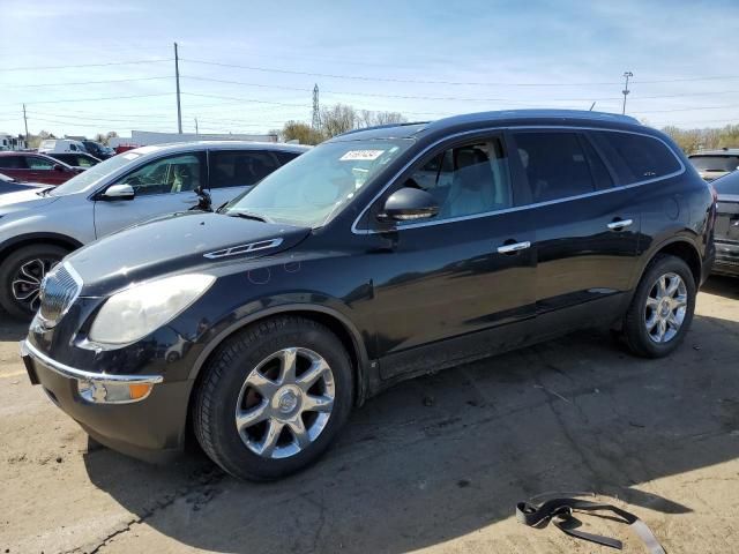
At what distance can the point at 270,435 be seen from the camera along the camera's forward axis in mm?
2887

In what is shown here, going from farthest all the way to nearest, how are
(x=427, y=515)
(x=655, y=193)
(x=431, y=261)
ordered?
(x=655, y=193)
(x=431, y=261)
(x=427, y=515)

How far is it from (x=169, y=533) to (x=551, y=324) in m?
2.66

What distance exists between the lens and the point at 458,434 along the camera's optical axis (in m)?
3.46

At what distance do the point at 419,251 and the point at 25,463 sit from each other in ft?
8.00

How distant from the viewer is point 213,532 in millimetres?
2600

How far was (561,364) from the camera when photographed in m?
4.56

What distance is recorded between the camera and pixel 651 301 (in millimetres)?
4570

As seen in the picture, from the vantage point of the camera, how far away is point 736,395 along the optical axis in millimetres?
4016

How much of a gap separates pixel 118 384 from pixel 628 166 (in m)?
3.78

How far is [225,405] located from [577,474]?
1.83 meters

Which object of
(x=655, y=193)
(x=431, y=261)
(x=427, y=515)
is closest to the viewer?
(x=427, y=515)

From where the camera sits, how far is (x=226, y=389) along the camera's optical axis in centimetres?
270

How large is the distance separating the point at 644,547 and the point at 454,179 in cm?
219

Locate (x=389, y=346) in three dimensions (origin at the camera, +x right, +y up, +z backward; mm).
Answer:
(112, -389, -3240)

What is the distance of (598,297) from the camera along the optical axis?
4180 millimetres

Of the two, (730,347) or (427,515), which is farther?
(730,347)

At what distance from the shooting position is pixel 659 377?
430cm

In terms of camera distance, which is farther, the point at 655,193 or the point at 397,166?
the point at 655,193

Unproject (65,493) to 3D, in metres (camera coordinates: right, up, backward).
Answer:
(-1.51, -1.07, -2.89)

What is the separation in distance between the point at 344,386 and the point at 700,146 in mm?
43766

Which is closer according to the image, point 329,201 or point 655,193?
point 329,201

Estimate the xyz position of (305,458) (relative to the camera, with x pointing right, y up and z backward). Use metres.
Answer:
(-0.33, -0.94, -3.01)
